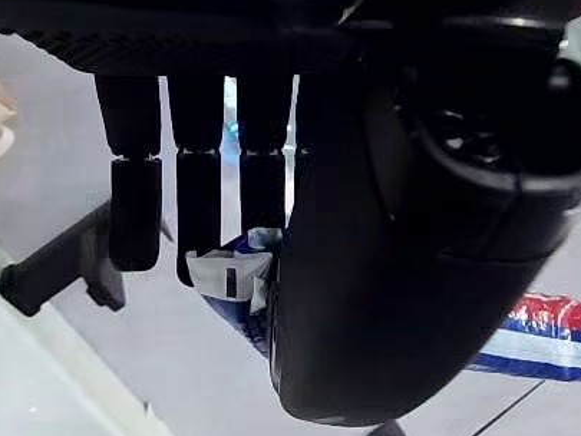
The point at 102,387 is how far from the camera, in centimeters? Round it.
About 45 cm
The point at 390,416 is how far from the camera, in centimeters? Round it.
About 8 cm
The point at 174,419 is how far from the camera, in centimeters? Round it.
About 53 cm
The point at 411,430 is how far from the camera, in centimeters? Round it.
About 65 cm
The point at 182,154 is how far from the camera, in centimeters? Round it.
About 15 cm
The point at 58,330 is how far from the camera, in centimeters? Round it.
About 45 cm
